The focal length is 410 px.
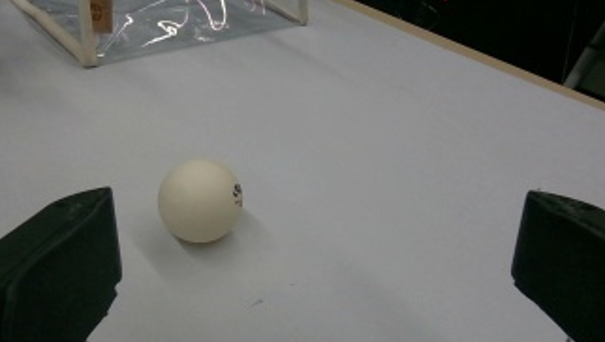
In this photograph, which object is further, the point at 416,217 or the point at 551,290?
the point at 416,217

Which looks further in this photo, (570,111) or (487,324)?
(570,111)

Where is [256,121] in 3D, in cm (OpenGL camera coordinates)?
(-3.3, 3.6, -29.5)

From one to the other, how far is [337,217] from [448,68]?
0.874 feet

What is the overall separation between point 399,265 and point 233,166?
0.113m

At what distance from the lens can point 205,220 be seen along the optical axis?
0.179 metres

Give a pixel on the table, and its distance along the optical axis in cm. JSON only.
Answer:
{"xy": [408, 141], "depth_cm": 30.3}

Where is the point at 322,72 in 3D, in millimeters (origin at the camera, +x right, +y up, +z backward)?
(18, 90, -375)

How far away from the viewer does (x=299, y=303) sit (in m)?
0.182

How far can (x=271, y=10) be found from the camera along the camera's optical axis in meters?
0.492

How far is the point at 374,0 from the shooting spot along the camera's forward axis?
1.649 metres

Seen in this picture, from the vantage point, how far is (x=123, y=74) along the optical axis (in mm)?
321

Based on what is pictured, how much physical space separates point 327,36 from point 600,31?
144.8cm

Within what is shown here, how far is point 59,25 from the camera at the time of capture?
1.168 feet

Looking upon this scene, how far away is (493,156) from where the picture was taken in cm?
30.3

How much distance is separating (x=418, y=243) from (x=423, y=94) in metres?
0.186

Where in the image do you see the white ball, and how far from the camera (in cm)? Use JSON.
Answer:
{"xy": [200, 200], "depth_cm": 17.6}

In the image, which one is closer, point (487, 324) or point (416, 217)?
point (487, 324)

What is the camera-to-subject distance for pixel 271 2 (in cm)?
50.0
